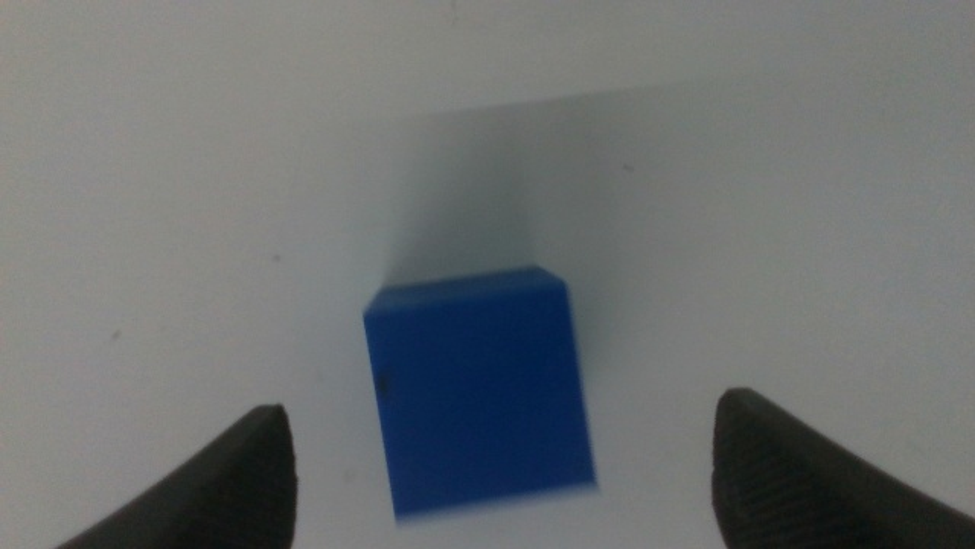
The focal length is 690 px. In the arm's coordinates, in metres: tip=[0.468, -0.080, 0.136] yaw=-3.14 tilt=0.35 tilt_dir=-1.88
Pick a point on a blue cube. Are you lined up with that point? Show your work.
Blue cube: at (473, 343)
Going straight down, the gripper lands at: (481, 393)
Offset right in the image: about -0.001 m
Offset up in the image: about 0.012 m
Image right, in the arm's axes = (cos(yaw), sin(yaw)) = (cos(-3.14), sin(-3.14)) = (-1.000, -0.002)
Image up, in the arm's axes = (-sin(yaw), cos(yaw)) = (0.002, -1.000)
Move = offset right * image right + offset up * image up = -0.001 * (-1.000, -0.002) + 0.012 * (0.002, -1.000) = (0.001, -0.012) m
Goal = tip + move = (0.468, -0.080) + (0.001, -0.012) = (0.469, -0.092) m
Distance to move = sqrt(0.001^2 + (-0.012)^2) = 0.012 m
Lined up (within 0.02 m)? 0.012 < 0.02, so yes
